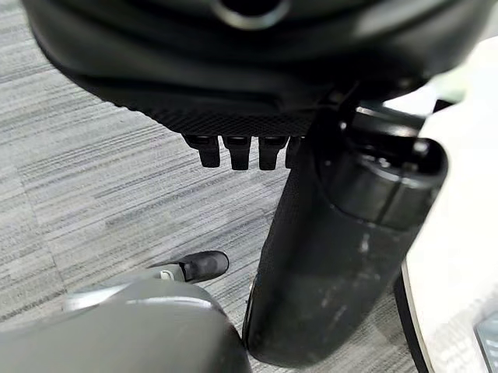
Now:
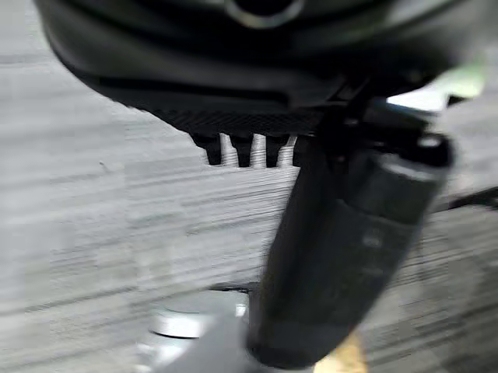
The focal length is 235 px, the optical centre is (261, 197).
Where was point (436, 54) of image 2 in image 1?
on the gripper
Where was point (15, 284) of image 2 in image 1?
out of view
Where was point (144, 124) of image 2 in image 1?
[34, 119]
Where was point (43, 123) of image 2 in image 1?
out of view
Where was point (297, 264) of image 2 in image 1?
on the gripper
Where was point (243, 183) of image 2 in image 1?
[164, 159]
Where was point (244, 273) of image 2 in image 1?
[185, 247]
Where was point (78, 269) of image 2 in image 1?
[8, 287]
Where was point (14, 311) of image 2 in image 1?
out of view
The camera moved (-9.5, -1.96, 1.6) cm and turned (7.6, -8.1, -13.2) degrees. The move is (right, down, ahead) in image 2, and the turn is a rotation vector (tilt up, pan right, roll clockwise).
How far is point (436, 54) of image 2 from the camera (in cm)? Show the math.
Match in image 1: it moves with the camera, so can't triangulate
Estimated depth ≈ 4.5 cm
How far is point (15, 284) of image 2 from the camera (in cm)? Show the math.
Match in image 1: out of view, so can't triangulate
Estimated depth ≈ 50.4 cm
